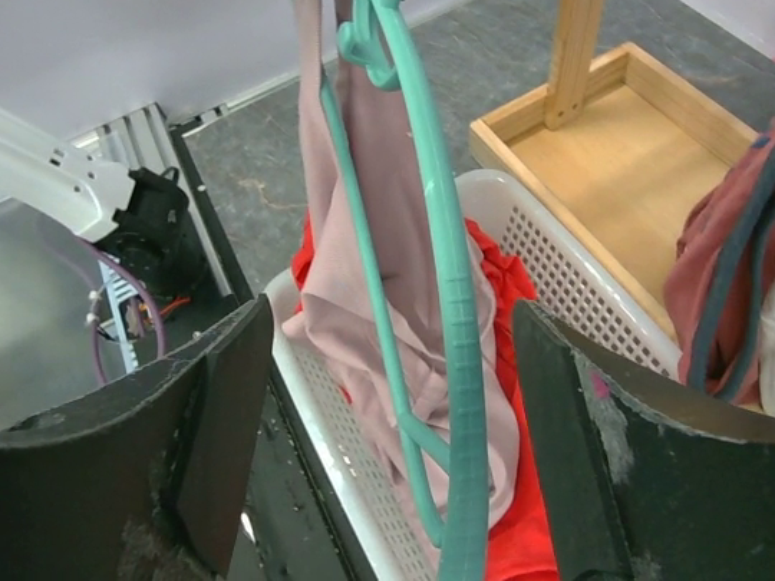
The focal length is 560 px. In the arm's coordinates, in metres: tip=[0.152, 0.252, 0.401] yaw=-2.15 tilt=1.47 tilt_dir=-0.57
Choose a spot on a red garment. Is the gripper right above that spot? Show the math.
Red garment: at (521, 555)
Going straight down, the gripper lands at: (452, 524)
Gap right in the picture ≈ 0.050 m
Gap up in the picture ≈ -0.028 m
Picture right, in the arm's axes = (cos(yaw), sin(yaw)) = (cos(-2.15), sin(-2.15)) = (-0.547, -0.837)
Picture up, in the arm's axes = (-sin(yaw), cos(yaw)) = (0.837, -0.547)
Move = gap right · picture right + gap up · picture up = 0.050 · (-0.547, -0.837) + (-0.028) · (0.837, -0.547) = (-0.051, -0.027) m
Goal = tip + move = (0.152, 0.252) + (-0.051, -0.027) = (0.101, 0.225) m
Distance to move = √((-0.051)² + (-0.027)²) = 0.058 m
Lined up (within 0.02 m)? 0.058 ≥ 0.02, so no
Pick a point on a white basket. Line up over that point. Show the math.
White basket: at (576, 287)
Going straight down, the gripper lands at: (452, 524)
Gap right in the picture ≈ 0.120 m
Gap up in the picture ≈ 0.173 m
Picture right, in the arm's axes = (cos(yaw), sin(yaw)) = (cos(-2.15), sin(-2.15)) = (-0.547, -0.837)
Picture up, in the arm's axes = (-sin(yaw), cos(yaw)) = (0.837, -0.547)
Move = gap right · picture right + gap up · picture up = 0.120 · (-0.547, -0.837) + 0.173 · (0.837, -0.547) = (0.079, -0.195) m
Goal = tip + move = (0.152, 0.252) + (0.079, -0.195) = (0.231, 0.057) m
Distance to move = √(0.079² + (-0.195)²) = 0.210 m
Lined up already (within 0.02 m)? 0.210 ≥ 0.02, so no
